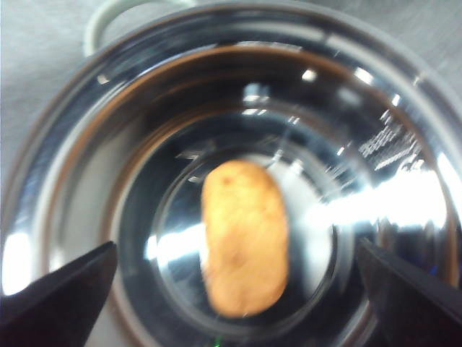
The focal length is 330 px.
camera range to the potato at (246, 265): 17.8 centimeters
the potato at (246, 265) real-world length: 8.9 centimeters
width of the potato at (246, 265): 4.6 centimeters
